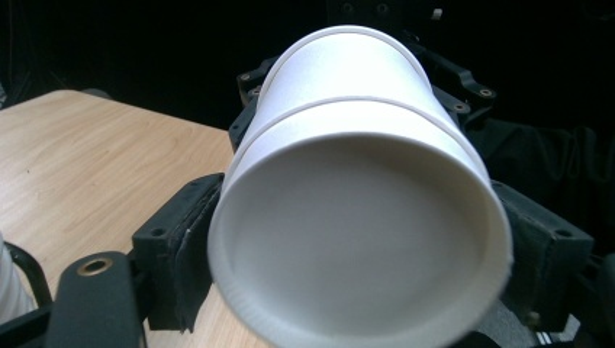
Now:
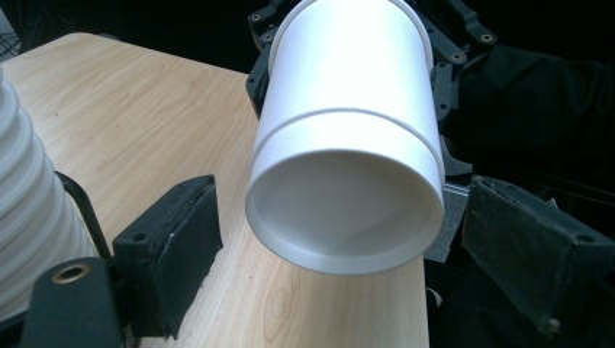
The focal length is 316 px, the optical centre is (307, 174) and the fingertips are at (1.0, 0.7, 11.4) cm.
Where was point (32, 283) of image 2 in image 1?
out of view
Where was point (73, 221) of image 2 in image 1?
[19, 298]
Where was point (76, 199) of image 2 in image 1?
[26, 272]
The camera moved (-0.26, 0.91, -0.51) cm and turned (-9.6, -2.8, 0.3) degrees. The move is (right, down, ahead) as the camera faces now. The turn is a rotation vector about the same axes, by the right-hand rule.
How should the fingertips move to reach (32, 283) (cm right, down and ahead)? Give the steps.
Same point in image 1: out of view, so can't triangulate
Estimated depth ≈ 12.9 cm
Right of the camera ≈ -11.4 cm
Down from the camera ≈ 4.5 cm
Offset = (right, down, depth) - fingertips = (-11.4, 4.5, 12.9) - (1.0, 0.7, 11.4) = (-12.4, 3.8, 1.5) cm
If I closed now, would that point be between the fingertips? no
